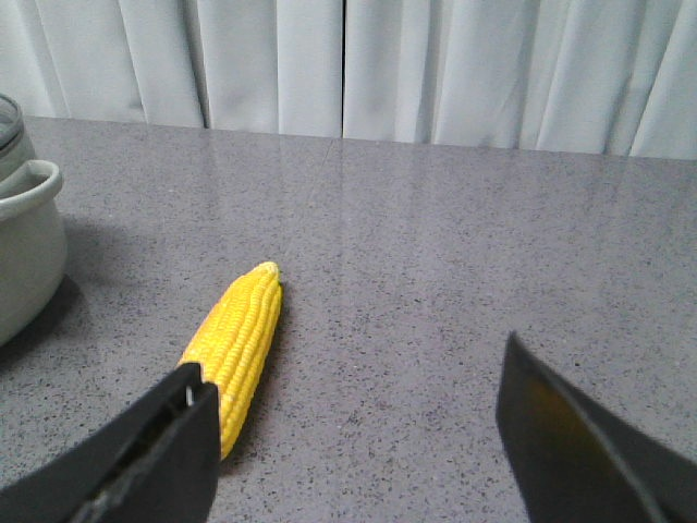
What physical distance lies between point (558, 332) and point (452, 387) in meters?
0.109

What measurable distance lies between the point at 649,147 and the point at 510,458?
2.421 feet

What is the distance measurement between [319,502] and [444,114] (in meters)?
0.558

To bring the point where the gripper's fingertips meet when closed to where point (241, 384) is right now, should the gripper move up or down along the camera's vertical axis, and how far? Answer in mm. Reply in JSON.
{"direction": "down", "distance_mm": 47}

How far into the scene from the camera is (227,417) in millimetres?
295

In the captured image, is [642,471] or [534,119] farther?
[534,119]

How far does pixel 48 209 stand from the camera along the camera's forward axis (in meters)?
0.391

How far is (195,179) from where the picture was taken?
632 mm

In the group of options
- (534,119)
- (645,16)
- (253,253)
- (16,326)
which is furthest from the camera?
(534,119)

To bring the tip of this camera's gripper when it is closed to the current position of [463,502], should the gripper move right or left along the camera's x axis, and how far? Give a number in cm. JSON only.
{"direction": "right", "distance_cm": 6.1}

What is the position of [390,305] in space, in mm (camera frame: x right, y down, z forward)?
(37, 47, 440)

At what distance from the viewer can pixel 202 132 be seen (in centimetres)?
76.1

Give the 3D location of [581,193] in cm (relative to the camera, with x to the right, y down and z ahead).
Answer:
(27.5, -6.5, 62.9)

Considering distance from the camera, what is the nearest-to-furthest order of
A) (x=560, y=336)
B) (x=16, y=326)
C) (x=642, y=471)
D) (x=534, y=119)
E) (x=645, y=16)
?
(x=642, y=471) → (x=16, y=326) → (x=560, y=336) → (x=645, y=16) → (x=534, y=119)

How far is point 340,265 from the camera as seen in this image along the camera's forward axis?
488 millimetres

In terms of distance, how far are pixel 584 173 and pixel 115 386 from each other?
1.906 ft

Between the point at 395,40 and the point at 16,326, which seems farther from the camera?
the point at 395,40

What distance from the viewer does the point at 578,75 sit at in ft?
2.235

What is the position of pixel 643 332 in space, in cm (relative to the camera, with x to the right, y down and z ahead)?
(23.2, 6.5, 42.1)

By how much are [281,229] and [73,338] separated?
0.704 feet

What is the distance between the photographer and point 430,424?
33.9 centimetres

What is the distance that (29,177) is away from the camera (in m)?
0.362

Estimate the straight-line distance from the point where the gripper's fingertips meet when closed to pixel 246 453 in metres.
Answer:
0.229

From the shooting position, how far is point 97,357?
1.251 ft

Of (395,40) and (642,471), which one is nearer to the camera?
(642,471)

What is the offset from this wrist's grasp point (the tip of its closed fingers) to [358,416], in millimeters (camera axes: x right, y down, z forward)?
(6, 75, 226)

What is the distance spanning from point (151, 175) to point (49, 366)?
314mm
